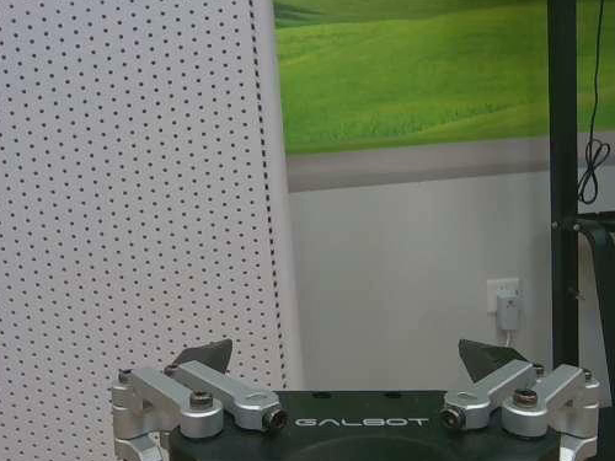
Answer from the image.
Looking at this photo, is pixel (468, 116) or pixel (106, 173) farther from where the picture was taken? Use a full sentence.
Answer:
For pixel (468, 116) versus pixel (106, 173), the deeper object is pixel (468, 116).
i need the depth for the wall socket at (495, 289)
Use a full sentence.
Answer:
The z-distance from the camera to the wall socket at (495, 289) is 116.5 centimeters.
is pixel (407, 189) further away than 200 centimeters from cam
Answer:
No
